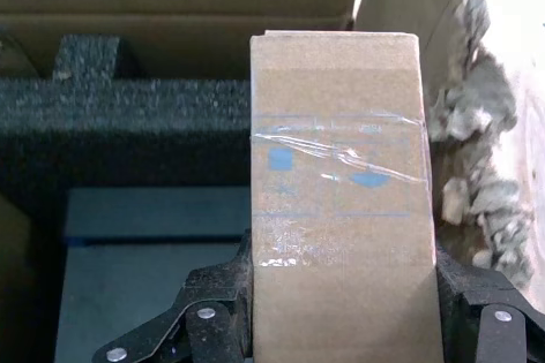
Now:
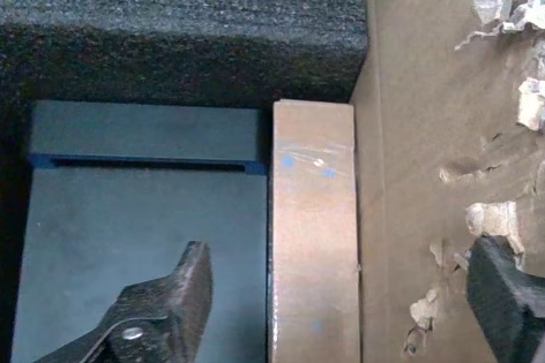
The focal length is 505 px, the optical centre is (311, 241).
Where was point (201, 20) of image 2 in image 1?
[212, 117]
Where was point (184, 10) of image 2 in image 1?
[197, 110]
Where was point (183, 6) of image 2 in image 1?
[196, 106]
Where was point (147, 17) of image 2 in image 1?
[165, 118]
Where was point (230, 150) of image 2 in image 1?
[242, 224]
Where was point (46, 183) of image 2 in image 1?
[79, 261]
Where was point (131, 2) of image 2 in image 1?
[151, 106]
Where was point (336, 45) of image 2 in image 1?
hidden
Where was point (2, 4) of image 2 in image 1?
[44, 114]
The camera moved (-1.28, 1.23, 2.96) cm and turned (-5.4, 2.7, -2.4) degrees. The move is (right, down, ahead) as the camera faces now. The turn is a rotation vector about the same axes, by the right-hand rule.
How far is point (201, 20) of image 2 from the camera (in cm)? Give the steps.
In image 1: (212, 117)
Lens distortion: small
Corrected for the turn = (212, 117) rotated by (5.4, -2.7, 2.4) degrees = (190, 59)
Shift in y = 59 - 20 = 39 px
Pixels from centre = 59 - 241 = -182 px
Depth = (focal length * move down - pixels from centre * move ahead) / shift = (505 * 1.23 - (-182) * 2.96) / 39 = (621.15 - (-538.72)) / 39 = 1159.87 / 39 = 29.7 cm
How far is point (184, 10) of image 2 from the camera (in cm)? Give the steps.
In image 1: (197, 110)
Lens distortion: small
Corrected for the turn = (197, 110) rotated by (5.4, -2.7, 2.4) degrees = (175, 50)
Shift in y = 50 - 10 = 40 px
Pixels from centre = 50 - 241 = -191 px
Depth = (focal length * move down - pixels from centre * move ahead) / shift = (505 * 1.23 - (-191) * 2.96) / 40 = (621.15 - (-565.36)) / 40 = 1186.51 / 40 = 29.7 cm
